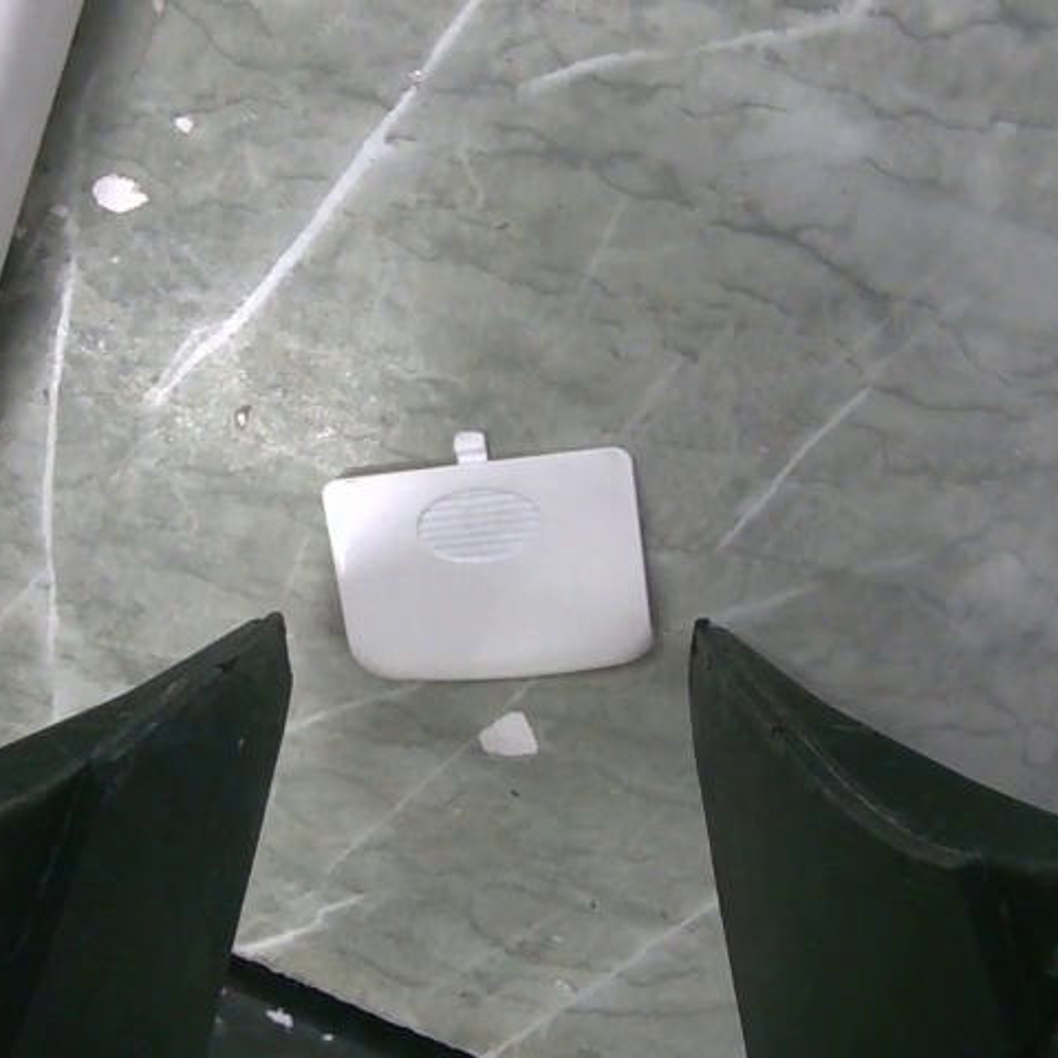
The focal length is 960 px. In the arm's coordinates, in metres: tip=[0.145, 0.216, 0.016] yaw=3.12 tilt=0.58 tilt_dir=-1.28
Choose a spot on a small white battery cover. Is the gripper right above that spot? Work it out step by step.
Small white battery cover: at (488, 549)
Spot straight below the gripper: (497, 622)
Gap right in the picture ≈ -0.002 m
Gap up in the picture ≈ 0.013 m
Picture right, in the arm's axes = (cos(yaw), sin(yaw)) = (cos(3.12), sin(3.12)) = (-1.000, 0.022)
Picture up, in the arm's axes = (-sin(yaw), cos(yaw)) = (-0.022, -1.000)
Move = gap right × picture right + gap up × picture up = -0.002 × (-1.000, 0.022) + 0.013 × (-0.022, -1.000) = (0.002, -0.013) m
New position = tip + move = (0.145, 0.216) + (0.002, -0.013) = (0.147, 0.203) m
Length of the move = √(0.002² + (-0.013)²) = 0.013 m
Lined up (within 0.02 m)? 0.013 < 0.02, so yes
